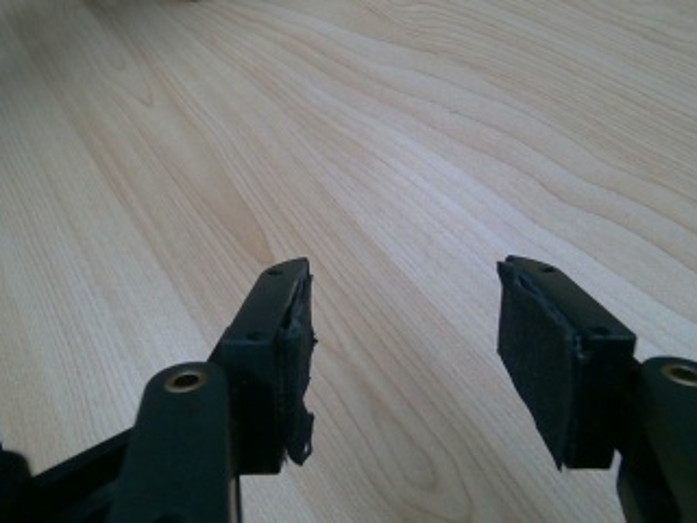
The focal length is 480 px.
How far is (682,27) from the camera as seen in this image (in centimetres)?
22.5

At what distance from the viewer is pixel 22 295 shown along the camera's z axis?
21.9cm

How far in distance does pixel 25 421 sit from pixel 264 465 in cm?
15.9

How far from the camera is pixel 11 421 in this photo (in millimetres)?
187

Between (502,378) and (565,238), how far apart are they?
62 mm

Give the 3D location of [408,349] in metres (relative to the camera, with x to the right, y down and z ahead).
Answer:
(0.022, 0.032, 0.170)

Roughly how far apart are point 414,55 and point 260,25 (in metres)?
0.107

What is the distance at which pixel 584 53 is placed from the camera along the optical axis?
0.751 ft

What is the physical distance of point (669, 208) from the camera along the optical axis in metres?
0.178

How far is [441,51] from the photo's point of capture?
250 mm

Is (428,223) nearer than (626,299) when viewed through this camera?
No

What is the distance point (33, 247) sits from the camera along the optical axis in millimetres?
233

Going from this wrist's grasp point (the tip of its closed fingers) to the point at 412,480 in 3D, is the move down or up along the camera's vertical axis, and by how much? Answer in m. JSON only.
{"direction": "down", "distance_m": 0.062}

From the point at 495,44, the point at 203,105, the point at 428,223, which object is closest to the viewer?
the point at 428,223

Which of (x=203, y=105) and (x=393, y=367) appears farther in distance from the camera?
(x=203, y=105)

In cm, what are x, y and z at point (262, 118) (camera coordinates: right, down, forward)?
(-4.5, -7.5, 24.9)

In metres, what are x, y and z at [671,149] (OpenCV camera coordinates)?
(0.135, -0.047, 0.191)

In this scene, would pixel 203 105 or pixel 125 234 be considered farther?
pixel 203 105

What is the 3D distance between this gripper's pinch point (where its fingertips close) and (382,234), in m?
0.087

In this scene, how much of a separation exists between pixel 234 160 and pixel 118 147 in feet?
0.238

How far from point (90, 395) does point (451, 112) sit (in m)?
0.198

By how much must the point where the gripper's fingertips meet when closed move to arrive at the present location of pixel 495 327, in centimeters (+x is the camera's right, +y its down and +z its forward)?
(3.9, 1.7, 5.5)

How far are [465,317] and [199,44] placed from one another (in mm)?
241

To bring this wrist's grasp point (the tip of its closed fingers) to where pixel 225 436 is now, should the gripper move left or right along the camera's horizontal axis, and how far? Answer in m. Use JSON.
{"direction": "left", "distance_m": 0.028}

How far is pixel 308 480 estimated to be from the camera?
15.4cm

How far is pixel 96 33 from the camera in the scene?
1.073 feet

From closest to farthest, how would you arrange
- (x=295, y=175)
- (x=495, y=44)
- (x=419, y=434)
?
(x=419, y=434) < (x=295, y=175) < (x=495, y=44)
